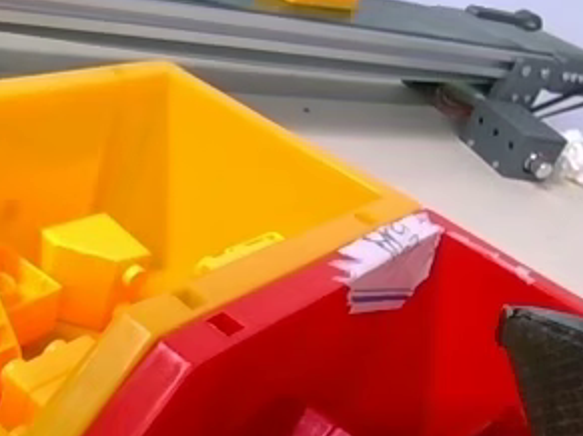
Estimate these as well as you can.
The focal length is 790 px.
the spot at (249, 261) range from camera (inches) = 8.1
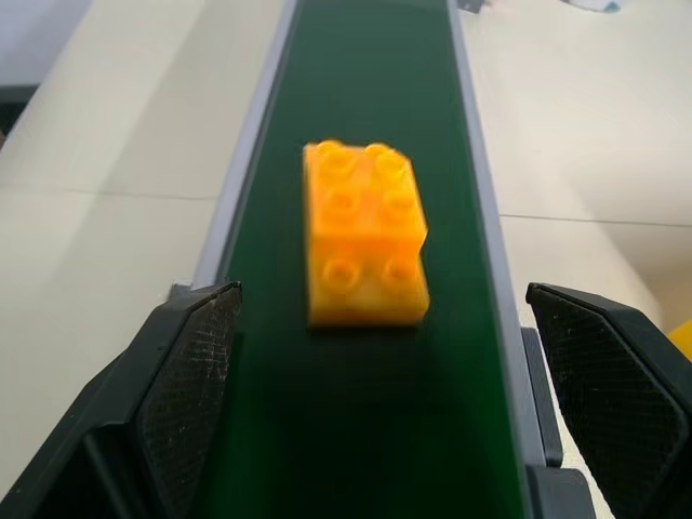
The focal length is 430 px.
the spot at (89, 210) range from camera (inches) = 8.6
